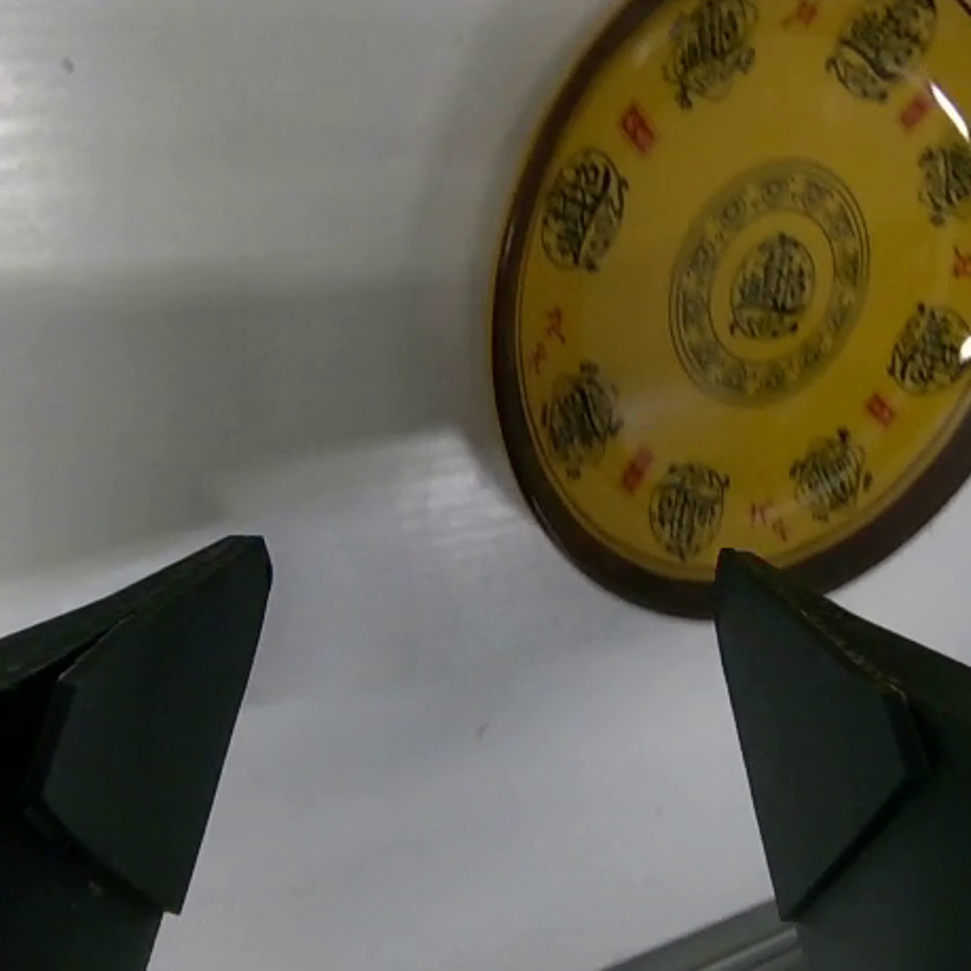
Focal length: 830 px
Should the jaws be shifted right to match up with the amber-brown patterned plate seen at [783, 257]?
yes

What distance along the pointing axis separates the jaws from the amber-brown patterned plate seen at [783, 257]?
2.9 inches along the approach axis.

